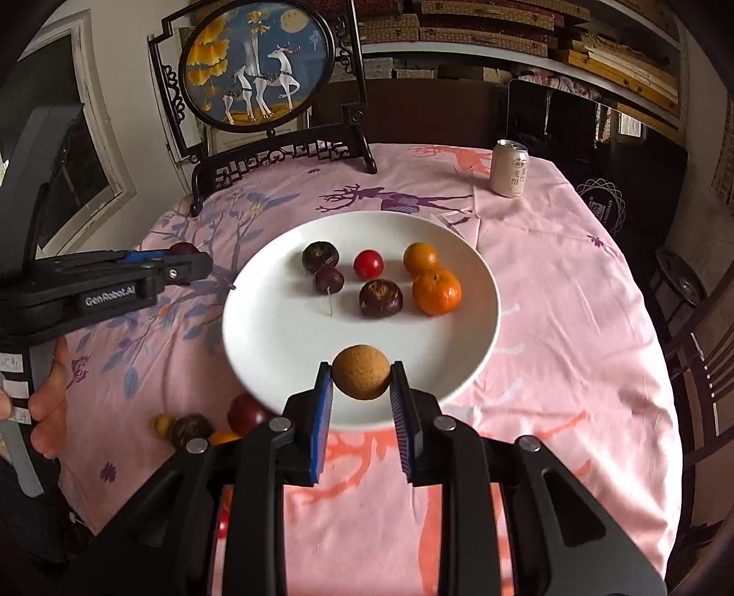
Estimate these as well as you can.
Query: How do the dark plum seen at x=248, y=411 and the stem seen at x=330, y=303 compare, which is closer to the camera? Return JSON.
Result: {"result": "dark plum"}
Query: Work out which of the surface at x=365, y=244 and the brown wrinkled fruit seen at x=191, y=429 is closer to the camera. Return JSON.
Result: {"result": "brown wrinkled fruit seen at x=191, y=429"}
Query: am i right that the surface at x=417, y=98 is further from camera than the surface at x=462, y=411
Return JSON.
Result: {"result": true}
